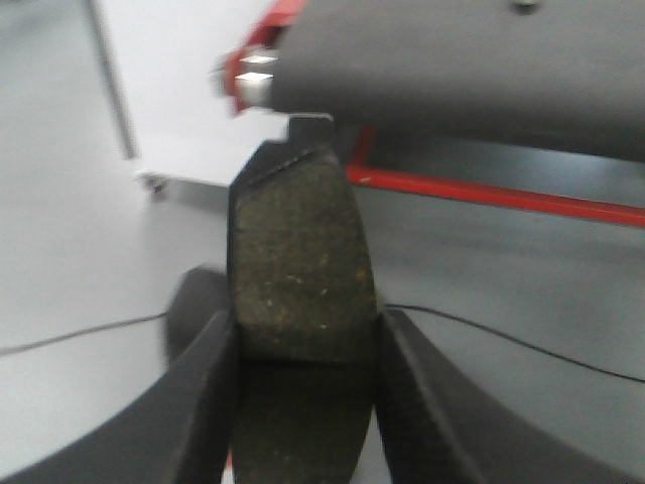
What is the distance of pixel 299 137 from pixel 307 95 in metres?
0.595

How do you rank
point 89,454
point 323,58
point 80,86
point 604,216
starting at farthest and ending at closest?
point 80,86 → point 604,216 → point 323,58 → point 89,454

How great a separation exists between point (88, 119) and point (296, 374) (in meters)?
2.187

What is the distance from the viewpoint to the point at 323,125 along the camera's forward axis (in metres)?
0.132

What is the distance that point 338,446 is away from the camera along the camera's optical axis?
121mm

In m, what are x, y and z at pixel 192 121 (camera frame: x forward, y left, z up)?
(1.384, 0.325, 0.272)

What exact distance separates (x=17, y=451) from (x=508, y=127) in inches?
46.94

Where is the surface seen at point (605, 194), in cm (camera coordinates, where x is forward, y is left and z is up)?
(162.4, -95.0, 8.3)

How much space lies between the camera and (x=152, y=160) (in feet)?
5.028

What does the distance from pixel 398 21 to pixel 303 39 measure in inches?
5.95

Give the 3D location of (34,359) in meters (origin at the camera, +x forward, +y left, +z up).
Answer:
(1.276, 0.697, -0.353)

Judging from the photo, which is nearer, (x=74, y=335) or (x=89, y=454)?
(x=89, y=454)

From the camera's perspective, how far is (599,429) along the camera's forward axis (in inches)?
44.81

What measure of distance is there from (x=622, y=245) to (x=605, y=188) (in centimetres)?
20.7

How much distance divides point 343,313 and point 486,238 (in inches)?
61.96

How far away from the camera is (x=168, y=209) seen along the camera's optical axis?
1650mm

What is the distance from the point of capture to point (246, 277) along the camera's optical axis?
0.380 feet

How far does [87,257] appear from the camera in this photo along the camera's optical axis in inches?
59.57

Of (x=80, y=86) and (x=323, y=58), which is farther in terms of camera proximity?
(x=80, y=86)

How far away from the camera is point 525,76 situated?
655 mm

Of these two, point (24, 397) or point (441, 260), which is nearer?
point (24, 397)

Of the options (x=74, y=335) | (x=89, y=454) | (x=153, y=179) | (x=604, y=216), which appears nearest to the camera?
(x=89, y=454)

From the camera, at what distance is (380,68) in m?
0.684
